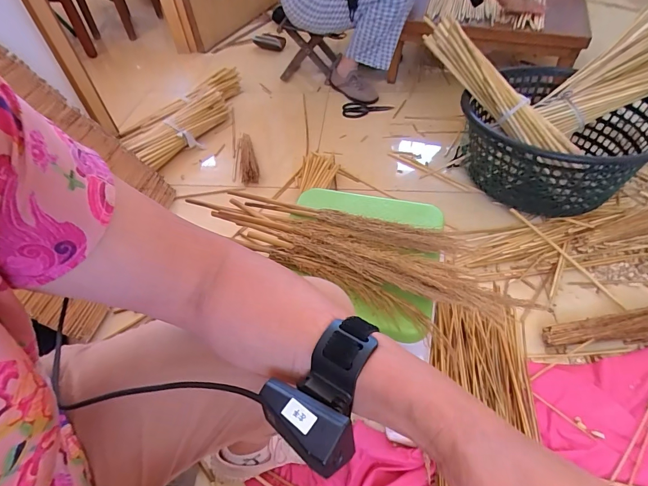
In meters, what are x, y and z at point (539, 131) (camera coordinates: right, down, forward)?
(0.536, -0.275, 0.914)

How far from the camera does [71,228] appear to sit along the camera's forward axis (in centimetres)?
20.7

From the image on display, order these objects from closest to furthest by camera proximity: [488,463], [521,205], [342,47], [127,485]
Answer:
[488,463], [127,485], [521,205], [342,47]

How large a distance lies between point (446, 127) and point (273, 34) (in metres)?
0.99

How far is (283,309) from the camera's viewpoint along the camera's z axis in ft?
0.89

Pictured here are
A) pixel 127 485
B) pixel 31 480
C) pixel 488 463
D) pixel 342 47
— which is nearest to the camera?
pixel 488 463

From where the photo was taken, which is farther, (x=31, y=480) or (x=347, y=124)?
(x=347, y=124)

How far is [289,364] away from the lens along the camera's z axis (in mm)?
265

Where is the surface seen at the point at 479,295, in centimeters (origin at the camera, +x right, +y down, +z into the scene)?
(18.3, 6.1, 42.6)

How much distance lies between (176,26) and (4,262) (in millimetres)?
2025

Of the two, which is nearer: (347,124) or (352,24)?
(352,24)

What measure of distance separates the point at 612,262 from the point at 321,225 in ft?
2.48

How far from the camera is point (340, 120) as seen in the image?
152.0 cm

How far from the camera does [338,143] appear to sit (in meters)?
1.34

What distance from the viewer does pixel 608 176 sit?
0.81 metres

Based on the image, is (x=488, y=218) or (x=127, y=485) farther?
(x=488, y=218)

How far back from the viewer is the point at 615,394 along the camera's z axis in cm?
66.4

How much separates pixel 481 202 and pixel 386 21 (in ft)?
2.34

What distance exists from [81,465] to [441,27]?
1.11 meters

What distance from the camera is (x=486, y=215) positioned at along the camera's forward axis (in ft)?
3.40

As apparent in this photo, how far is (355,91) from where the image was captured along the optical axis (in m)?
1.49

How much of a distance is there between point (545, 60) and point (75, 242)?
161.1cm

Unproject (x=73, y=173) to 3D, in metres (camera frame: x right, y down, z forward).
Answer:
(-0.138, -0.038, 0.209)
